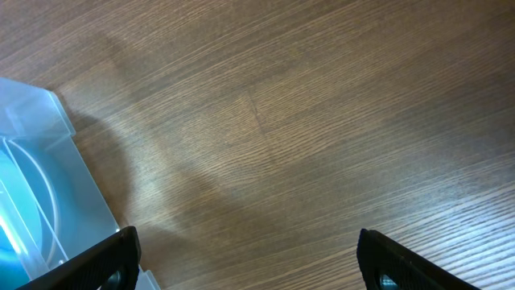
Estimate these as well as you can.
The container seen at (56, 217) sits 27.4 centimetres from the gripper's fingertips.
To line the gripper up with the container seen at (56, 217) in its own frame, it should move 20.8 centimetres left and 11.0 centimetres down.
